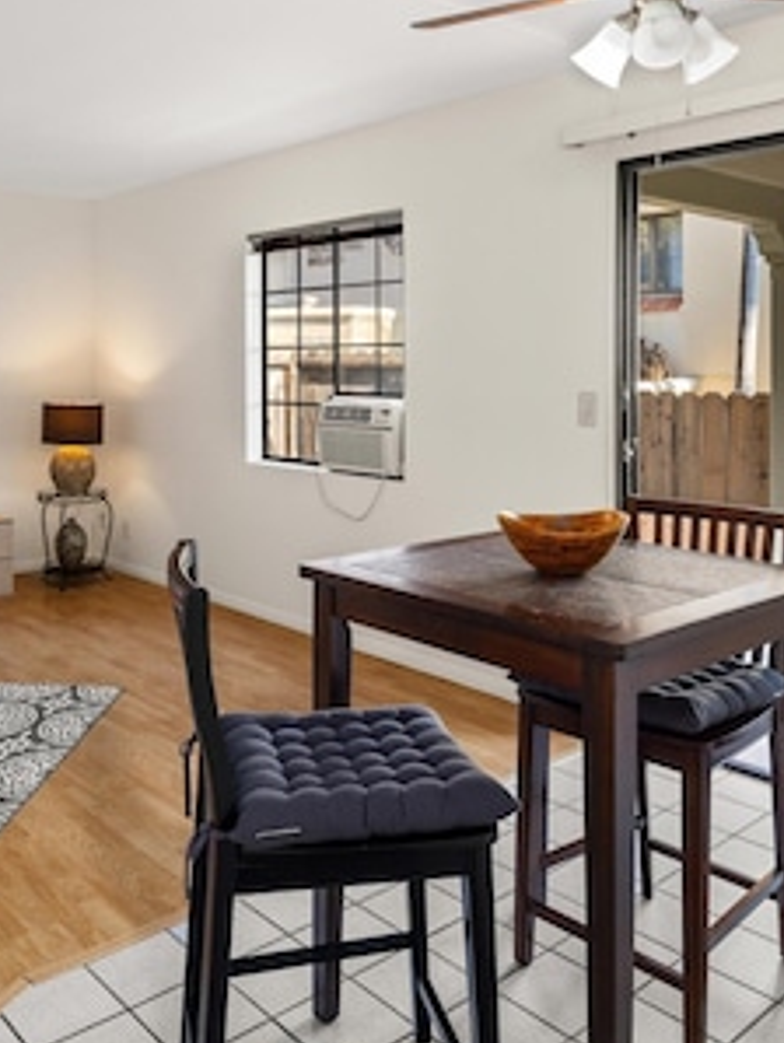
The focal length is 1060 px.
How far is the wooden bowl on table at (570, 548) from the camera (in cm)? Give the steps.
Endpoints: (500, 529), (627, 523)
True span: about 24.3 cm
Span in the image = sqrt((627 - 500)^2 + (529 - 523)^2) = 127 px
Depth = focal length * true span / span in the image = 1060 * 24.3 / 127 = 202.8 cm
